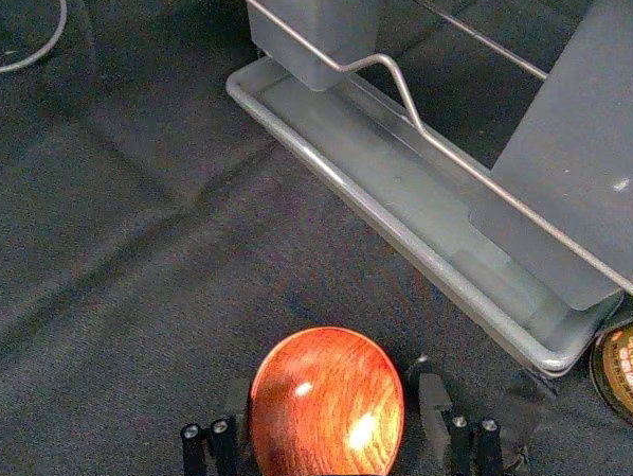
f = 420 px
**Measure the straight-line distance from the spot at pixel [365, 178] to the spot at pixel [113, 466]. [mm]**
~182 mm

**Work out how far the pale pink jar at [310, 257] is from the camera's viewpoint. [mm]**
pale pink jar not found

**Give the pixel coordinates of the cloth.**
[97, 279]

